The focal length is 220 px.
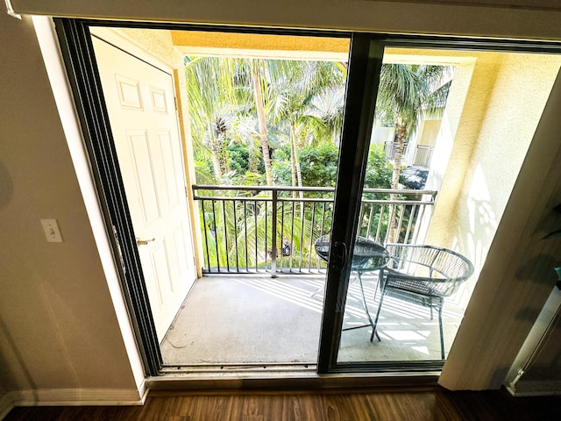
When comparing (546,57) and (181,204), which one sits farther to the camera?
(181,204)

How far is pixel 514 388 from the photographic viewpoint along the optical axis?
1.35 metres

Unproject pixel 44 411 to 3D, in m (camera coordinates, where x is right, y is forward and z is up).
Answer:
(-1.31, 1.22, -1.11)

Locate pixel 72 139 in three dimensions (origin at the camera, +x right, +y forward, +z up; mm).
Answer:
(-790, 838, 268)

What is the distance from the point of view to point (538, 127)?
908 mm

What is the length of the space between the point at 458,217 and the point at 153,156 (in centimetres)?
197

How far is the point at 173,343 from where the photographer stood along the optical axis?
1.65 m

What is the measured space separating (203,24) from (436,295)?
1860 mm

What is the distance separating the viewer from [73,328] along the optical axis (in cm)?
111

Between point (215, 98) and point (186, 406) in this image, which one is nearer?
point (186, 406)

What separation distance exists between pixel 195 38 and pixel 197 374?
234 cm

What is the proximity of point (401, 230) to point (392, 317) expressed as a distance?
0.62 metres

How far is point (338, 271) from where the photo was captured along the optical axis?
1165 mm

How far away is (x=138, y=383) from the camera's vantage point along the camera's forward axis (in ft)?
4.15

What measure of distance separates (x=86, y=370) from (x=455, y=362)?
2.10m

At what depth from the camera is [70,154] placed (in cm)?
83

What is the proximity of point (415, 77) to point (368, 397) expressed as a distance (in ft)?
5.87

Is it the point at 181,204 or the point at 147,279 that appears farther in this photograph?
the point at 181,204

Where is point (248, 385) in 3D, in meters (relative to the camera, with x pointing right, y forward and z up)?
(-0.20, 1.36, -1.08)

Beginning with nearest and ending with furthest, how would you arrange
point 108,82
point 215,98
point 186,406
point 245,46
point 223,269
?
point 108,82 → point 186,406 → point 245,46 → point 223,269 → point 215,98

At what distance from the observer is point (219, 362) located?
151 cm

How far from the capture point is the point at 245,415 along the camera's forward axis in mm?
1237

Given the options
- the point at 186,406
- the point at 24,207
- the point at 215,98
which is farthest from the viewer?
the point at 215,98
